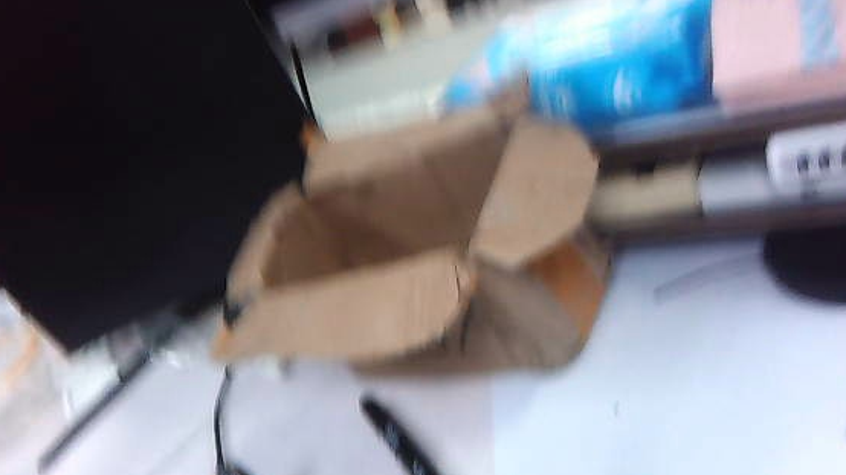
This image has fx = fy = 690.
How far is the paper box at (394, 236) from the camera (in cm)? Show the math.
Physical span: about 26.0 cm
Edge pixels: (248, 236), (591, 236)
Span in pixels = 591 - 248 = 343 px
Depth = focal length * physical span / span in pixels = 690 * 26.0 / 343 = 52.3 cm
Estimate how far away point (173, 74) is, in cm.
58.6
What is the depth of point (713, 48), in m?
0.393
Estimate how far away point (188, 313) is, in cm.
81.5
